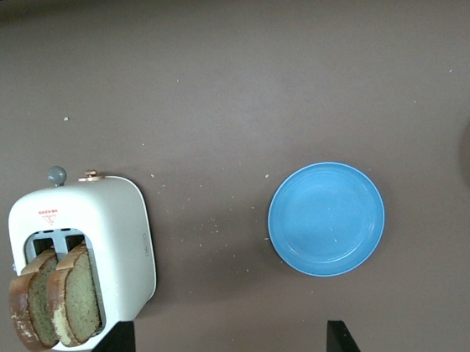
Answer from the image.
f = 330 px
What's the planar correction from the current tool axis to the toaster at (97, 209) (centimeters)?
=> 18.6 centimeters left, 3.4 centimeters up
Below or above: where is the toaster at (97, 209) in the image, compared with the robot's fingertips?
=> above
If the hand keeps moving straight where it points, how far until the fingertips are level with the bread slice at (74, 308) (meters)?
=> 0.204 meters
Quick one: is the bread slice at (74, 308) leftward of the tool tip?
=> yep
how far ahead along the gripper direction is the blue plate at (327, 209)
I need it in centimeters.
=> 40.4 centimeters
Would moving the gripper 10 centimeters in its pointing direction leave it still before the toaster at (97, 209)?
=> yep
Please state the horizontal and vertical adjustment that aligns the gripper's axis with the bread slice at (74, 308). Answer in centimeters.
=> 19.7 centimeters left, 7.6 centimeters down
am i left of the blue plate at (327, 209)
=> yep
